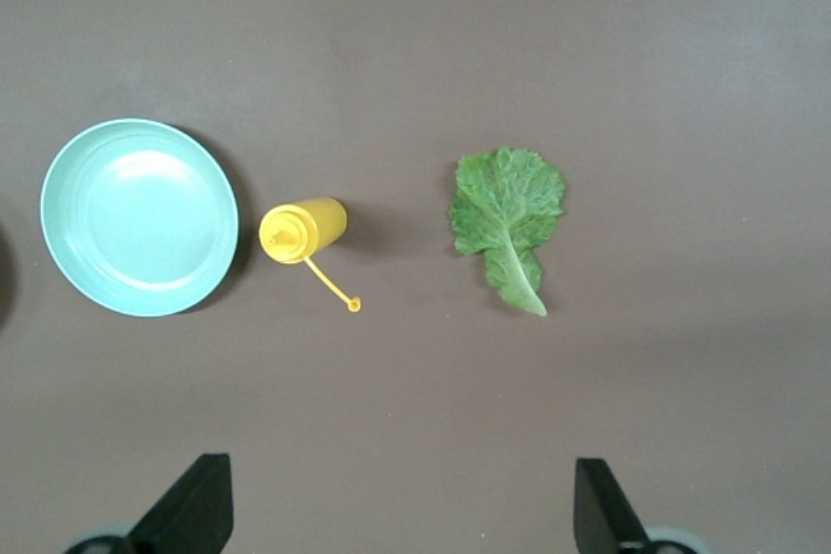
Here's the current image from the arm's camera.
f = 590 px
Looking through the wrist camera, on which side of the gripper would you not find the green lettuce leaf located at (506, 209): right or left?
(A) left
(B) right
A
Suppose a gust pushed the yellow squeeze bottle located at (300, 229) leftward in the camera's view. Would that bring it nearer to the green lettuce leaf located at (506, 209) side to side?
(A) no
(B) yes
A
